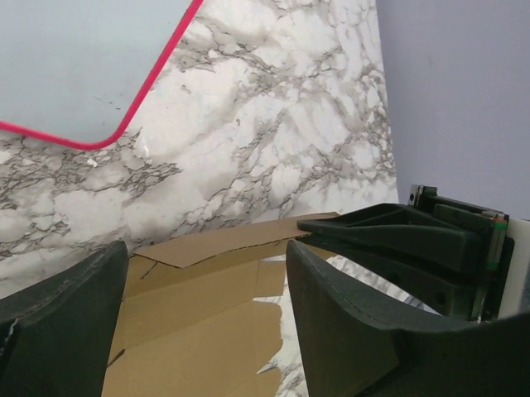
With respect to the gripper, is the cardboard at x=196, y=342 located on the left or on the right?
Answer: Relative to my fingers, the cardboard is on my left.
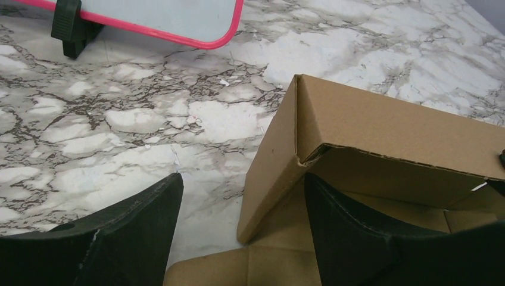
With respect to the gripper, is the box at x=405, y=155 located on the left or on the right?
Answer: Relative to my fingers, the box at x=405, y=155 is on my right.
